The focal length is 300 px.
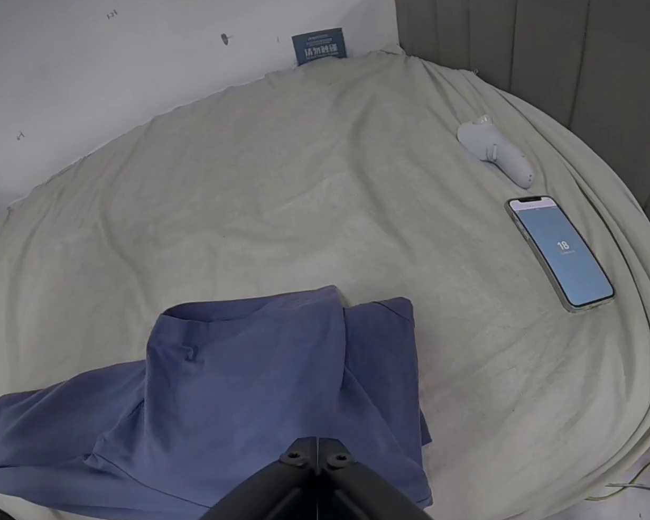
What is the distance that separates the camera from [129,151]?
66.9cm

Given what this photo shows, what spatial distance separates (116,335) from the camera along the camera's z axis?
271 mm

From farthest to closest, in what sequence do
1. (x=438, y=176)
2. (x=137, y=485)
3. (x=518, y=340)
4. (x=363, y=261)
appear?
(x=438, y=176), (x=363, y=261), (x=518, y=340), (x=137, y=485)

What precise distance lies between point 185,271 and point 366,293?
0.20 metres

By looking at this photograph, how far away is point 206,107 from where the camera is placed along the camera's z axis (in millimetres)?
757

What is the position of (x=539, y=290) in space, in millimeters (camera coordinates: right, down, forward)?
(193, 20, 226)

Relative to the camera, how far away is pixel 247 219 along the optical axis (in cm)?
34.5

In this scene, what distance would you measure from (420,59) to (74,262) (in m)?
0.91

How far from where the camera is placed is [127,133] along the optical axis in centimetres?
85.7

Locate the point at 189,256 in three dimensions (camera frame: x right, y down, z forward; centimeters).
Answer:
(-15.5, -0.8, 32.5)

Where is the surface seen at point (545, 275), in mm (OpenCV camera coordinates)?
(208, 5, 236)

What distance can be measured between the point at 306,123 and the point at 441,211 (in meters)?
0.30

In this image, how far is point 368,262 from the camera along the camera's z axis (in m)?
0.28

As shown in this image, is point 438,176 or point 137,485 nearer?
point 137,485

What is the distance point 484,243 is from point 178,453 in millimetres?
312

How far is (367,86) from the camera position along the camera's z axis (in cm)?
57.6

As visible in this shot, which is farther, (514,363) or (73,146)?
(73,146)

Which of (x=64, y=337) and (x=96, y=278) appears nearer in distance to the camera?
(x=64, y=337)

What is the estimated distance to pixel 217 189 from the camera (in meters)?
0.40

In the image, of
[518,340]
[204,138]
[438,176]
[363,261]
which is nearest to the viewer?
[518,340]

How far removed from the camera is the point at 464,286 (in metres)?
0.24

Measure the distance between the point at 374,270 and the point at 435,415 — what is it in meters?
0.13

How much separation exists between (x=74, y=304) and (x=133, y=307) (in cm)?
13.3
